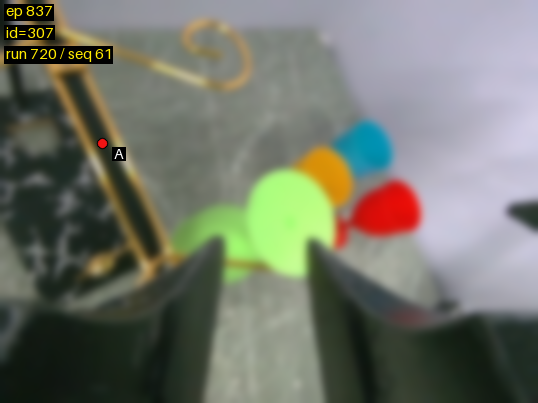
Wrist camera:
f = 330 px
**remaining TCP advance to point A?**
0.066 m

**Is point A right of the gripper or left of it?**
Left

